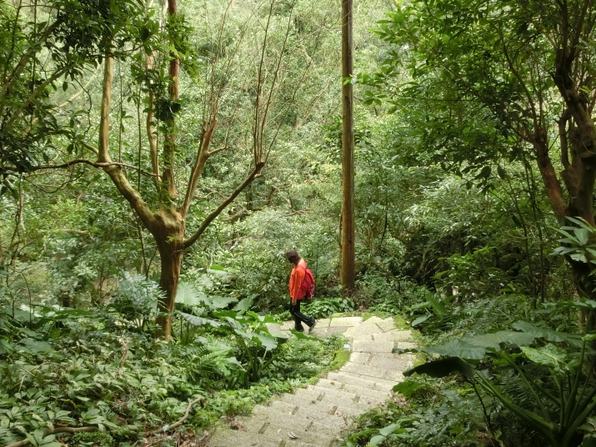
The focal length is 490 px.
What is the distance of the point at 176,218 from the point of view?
5104 mm

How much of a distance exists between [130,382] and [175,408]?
0.40 m

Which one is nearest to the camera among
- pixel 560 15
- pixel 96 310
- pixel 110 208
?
pixel 560 15

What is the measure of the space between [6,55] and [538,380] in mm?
3538

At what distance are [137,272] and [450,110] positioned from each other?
4.61 meters

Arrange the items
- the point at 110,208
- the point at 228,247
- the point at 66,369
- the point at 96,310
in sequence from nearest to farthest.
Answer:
1. the point at 66,369
2. the point at 96,310
3. the point at 110,208
4. the point at 228,247

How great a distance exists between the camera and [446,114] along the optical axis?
398 cm

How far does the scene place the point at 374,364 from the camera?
6.00 meters

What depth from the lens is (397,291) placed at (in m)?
9.21

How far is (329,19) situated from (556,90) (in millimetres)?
11173

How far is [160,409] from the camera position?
12.3 feet

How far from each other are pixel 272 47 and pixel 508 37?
852 centimetres

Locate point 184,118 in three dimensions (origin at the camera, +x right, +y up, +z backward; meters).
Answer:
(-2.17, 2.01, -9.27)

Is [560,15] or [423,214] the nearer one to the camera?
[560,15]

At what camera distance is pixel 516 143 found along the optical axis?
12.1ft

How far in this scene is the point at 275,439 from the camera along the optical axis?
370 centimetres

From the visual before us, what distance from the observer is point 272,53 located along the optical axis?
9.70m

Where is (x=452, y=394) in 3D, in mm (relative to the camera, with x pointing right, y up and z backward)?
(881, -981, -2927)

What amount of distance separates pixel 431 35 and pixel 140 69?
7.17 ft

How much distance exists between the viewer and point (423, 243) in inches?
371

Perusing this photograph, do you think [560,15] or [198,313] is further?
[198,313]

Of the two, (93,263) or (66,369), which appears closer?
(66,369)

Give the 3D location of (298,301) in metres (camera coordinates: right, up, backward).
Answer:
(-0.01, -1.14, -7.32)
